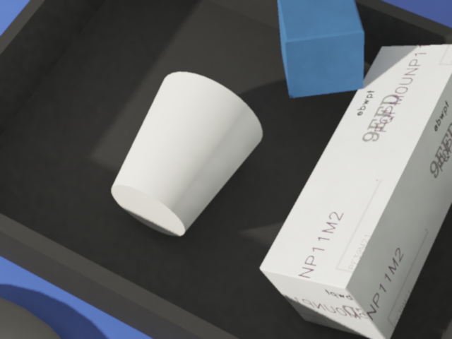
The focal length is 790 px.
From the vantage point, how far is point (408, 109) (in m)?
0.554

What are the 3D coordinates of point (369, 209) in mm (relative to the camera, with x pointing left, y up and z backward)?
(-93, -26, -514)

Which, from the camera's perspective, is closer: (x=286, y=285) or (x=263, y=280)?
(x=286, y=285)

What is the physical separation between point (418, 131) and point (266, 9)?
0.207 meters

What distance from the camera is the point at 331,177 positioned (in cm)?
55.1

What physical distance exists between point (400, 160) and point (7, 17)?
15.21 inches

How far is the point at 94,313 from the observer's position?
581 millimetres

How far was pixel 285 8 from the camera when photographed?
58.3 cm

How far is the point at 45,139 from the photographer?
64.8 centimetres

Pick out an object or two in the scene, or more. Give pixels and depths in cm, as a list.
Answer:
- cup [185,152]: 55.1 cm

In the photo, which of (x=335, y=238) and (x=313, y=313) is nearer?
(x=335, y=238)

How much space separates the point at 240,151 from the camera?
57.7cm

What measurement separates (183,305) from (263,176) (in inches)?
4.81

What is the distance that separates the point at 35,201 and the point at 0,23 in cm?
18.6

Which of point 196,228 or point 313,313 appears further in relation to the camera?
point 196,228

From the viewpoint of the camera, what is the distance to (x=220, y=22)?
27.61 inches

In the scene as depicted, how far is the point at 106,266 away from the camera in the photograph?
1.951ft

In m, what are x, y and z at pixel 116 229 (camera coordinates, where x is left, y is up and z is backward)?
(0.084, -0.046, -0.609)
